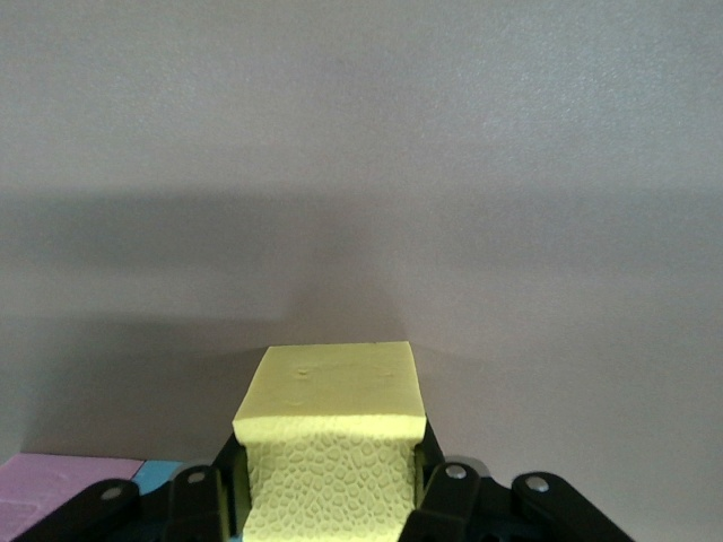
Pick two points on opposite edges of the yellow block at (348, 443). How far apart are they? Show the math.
Real span: about 5.2 cm
Edges: (246, 447), (420, 441)
Apparent span = sqrt((420 - 246)^2 + (447 - 441)^2) = 174 px
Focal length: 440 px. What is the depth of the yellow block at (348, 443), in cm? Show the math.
Distance = focal length * real span / apparent span = 440 * 5.2 / 174 = 13.1 cm
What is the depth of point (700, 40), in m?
0.151
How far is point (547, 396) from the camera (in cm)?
18.7
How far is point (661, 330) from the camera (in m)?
0.178
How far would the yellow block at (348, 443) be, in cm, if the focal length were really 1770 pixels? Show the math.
Distance = focal length * real span / apparent span = 1770 * 5.2 / 174 = 52.9 cm
